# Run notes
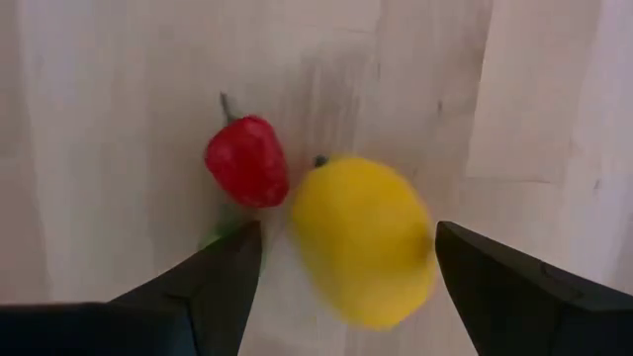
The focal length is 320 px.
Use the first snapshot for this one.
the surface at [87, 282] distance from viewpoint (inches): 6
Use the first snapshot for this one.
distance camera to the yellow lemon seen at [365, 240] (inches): 4
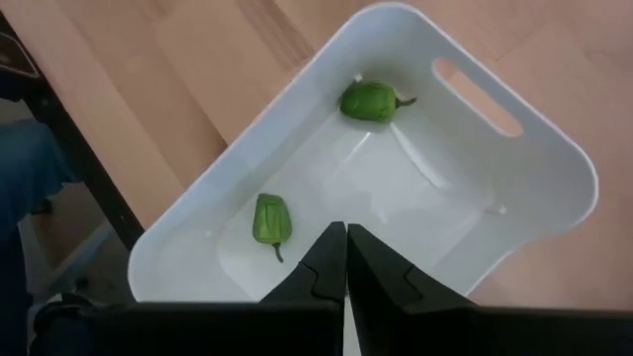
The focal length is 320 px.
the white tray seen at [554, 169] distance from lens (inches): 6
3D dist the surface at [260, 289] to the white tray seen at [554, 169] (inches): 8
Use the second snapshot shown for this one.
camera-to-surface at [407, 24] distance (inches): 6
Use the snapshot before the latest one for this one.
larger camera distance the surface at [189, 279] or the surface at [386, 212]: surface at [386, 212]
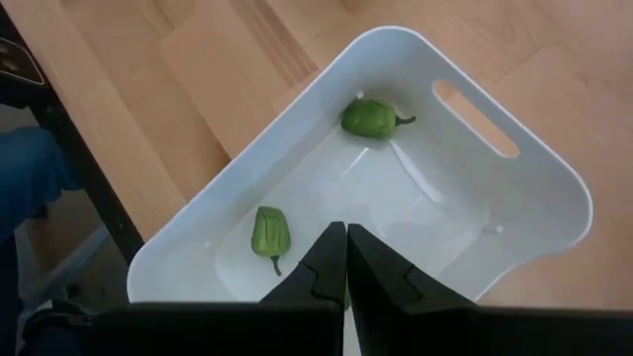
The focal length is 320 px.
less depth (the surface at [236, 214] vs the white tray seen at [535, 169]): white tray seen at [535, 169]
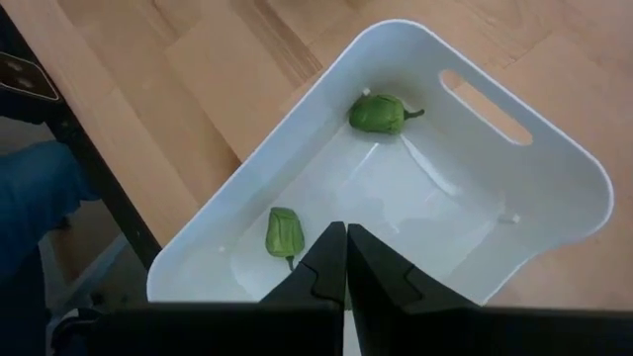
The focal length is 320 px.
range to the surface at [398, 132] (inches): 8
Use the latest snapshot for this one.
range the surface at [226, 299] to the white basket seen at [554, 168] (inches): 8
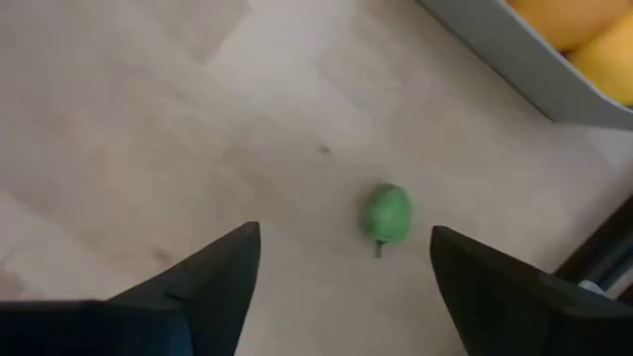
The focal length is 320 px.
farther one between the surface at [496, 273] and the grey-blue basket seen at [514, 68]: grey-blue basket seen at [514, 68]
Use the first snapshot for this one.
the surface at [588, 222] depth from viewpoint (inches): 6
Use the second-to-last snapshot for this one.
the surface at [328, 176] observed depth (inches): 9
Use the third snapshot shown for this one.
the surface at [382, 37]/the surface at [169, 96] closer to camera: surface at [382, 37]
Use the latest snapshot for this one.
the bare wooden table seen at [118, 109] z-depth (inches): 8
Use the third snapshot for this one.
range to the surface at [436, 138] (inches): 8
